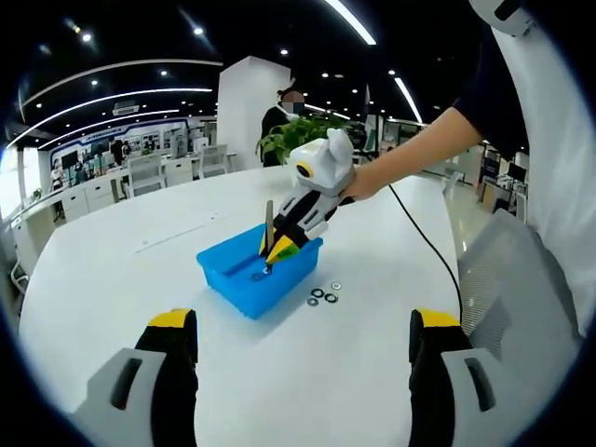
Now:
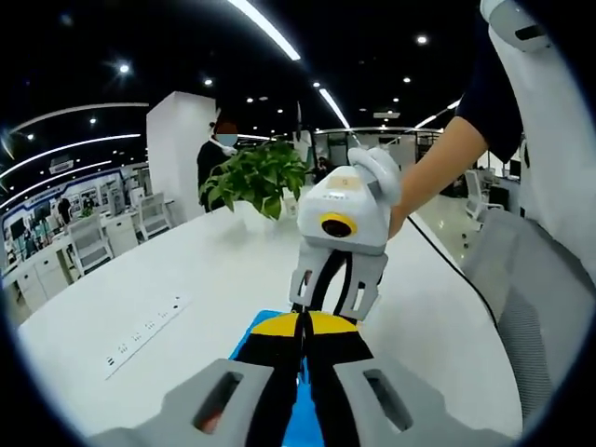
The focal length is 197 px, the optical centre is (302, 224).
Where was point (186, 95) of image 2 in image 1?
[261, 61]
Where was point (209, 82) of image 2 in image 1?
[284, 52]
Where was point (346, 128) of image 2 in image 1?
[419, 123]
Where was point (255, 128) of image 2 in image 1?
[328, 103]
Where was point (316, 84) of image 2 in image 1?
[391, 72]
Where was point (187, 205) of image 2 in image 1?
[248, 160]
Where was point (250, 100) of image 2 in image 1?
[325, 75]
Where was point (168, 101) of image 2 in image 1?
[242, 64]
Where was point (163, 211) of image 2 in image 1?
[223, 161]
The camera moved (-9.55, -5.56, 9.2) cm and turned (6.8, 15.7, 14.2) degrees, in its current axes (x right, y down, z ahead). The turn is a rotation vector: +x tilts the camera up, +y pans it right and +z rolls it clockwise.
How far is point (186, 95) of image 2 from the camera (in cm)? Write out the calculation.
Same point in image 1: (261, 61)
Lens distortion: too large to triangulate
Depth by eye ~ 233.8 cm
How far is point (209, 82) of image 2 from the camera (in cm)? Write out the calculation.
Same point in image 1: (284, 52)
Lens distortion: too large to triangulate
Depth by eye ~ 242.5 cm
